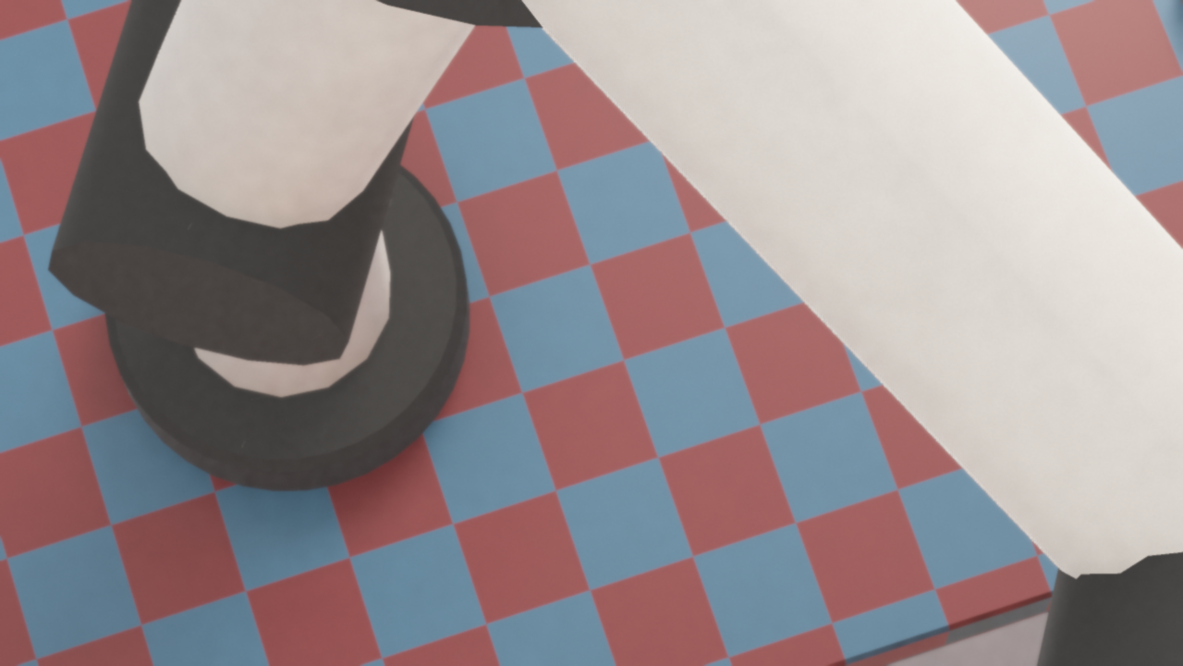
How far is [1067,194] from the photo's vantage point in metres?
0.94

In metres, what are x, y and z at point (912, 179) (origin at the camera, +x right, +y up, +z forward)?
(0.081, 0.038, 0.924)

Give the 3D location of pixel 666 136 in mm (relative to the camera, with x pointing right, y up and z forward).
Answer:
(19, 50, 937)

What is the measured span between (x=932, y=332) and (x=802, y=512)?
1.622ft

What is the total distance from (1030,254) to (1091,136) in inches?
21.82

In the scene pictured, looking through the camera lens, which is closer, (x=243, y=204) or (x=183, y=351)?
(x=243, y=204)

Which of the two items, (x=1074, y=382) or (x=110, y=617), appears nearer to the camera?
(x=1074, y=382)

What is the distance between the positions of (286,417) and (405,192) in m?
0.10

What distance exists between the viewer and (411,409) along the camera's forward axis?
1.41m

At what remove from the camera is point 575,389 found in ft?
4.75

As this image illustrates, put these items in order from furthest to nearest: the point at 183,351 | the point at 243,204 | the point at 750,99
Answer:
1. the point at 183,351
2. the point at 243,204
3. the point at 750,99

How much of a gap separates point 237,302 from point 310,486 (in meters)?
0.20

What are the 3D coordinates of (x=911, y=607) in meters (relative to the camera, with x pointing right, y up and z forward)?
(0.124, -0.106, 1.418)

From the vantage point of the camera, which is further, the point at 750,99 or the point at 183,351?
the point at 183,351

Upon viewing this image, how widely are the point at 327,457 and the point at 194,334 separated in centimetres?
12.6

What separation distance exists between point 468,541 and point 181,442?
11.8cm

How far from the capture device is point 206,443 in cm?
140.6

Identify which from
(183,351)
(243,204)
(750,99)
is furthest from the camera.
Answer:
(183,351)

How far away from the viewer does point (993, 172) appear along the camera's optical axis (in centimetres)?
93.0

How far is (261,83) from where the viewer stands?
109.6 cm

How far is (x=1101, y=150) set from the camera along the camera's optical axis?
1.48 m

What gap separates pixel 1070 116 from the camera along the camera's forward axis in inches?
58.30

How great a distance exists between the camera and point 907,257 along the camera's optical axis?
93.0 centimetres
